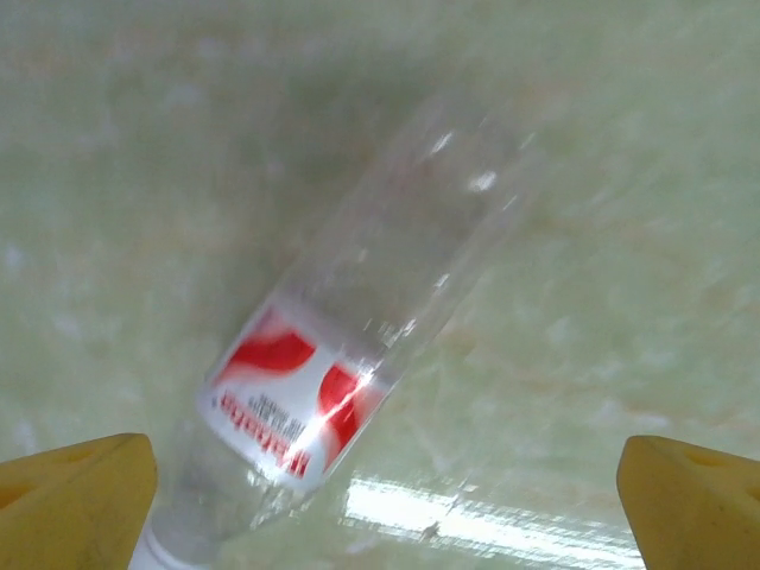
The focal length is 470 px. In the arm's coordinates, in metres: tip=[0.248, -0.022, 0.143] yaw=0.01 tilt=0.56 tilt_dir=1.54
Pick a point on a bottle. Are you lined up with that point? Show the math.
Bottle: pixel (283, 404)
Where the gripper would land: (380, 379)
Offset right in the image ≈ -0.034 m
Offset up in the image ≈ -0.009 m
Image right, in the arm's axes = (cos(yaw), sin(yaw)) = (cos(0.01), sin(0.01)) = (1.000, 0.010)
Image up, in the arm's axes = (-sin(yaw), cos(yaw)) = (-0.010, 1.000)
Move = offset right × image right + offset up × image up = -0.034 × (1.000, 0.010) + (-0.009) × (-0.010, 1.000) = (-0.034, -0.009) m
New position = tip + move = (0.248, -0.022) + (-0.034, -0.009) = (0.214, -0.031) m
Length of the move = √((-0.034)² + (-0.009)²) = 0.035 m
Lined up (within 0.02 m)? 0.035 ≥ 0.02, so no
